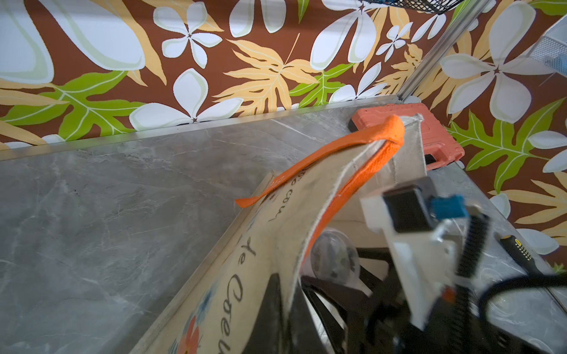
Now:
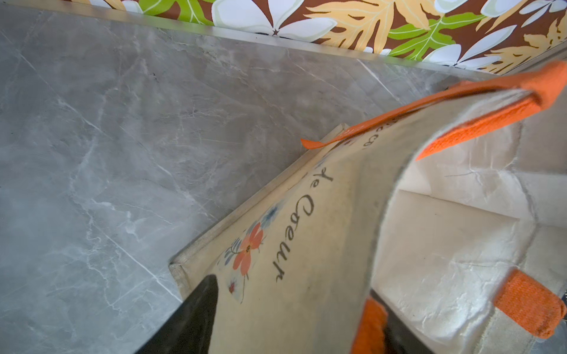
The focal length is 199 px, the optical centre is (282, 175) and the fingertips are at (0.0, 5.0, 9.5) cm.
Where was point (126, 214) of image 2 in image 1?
[43, 348]
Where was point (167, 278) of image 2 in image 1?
out of view
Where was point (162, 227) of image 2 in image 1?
[90, 346]
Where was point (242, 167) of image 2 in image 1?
[177, 247]
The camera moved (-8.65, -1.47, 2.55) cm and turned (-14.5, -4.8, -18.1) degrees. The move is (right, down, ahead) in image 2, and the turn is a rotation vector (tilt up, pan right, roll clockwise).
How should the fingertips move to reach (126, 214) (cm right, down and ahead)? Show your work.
Match in image 1: (43, 348)
Lens distortion: small
Corrected for the turn = (43, 348) rotated by (14.5, 4.8, 18.1) degrees = (78, 205)
Disparity in x = 78 - 126 = -48 px
Pixels from centre = 78 - 282 = -204 px
Depth = (focal length * move right - pixels from centre * move ahead) / disparity = (199 * (-8.65) - (-204) * 2.55) / (-48) = (-1721.35 - (-520.2)) / (-48) = -1201.15 / (-48) = 25.0 cm
Right of the camera ≈ -19.7 cm
Down from the camera ≈ 4.7 cm
From the fingertips = (right, down, depth) - fingertips = (-19.7, 4.7, 25.0) - (0.0, 5.0, 9.5) = (-19.7, -0.3, 15.5) cm
Would closing now pinch that exact spot? no
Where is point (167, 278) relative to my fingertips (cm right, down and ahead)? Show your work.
Match in image 1: out of view, so can't triangulate
Depth ≈ 24.7 cm
Right of the camera ≈ -14.3 cm
Down from the camera ≈ 12.1 cm
From the fingertips = (right, down, depth) - fingertips = (-14.3, 12.1, 24.7) - (0.0, 5.0, 9.5) = (-14.3, 7.1, 15.2) cm
Would closing now pinch that exact spot? no
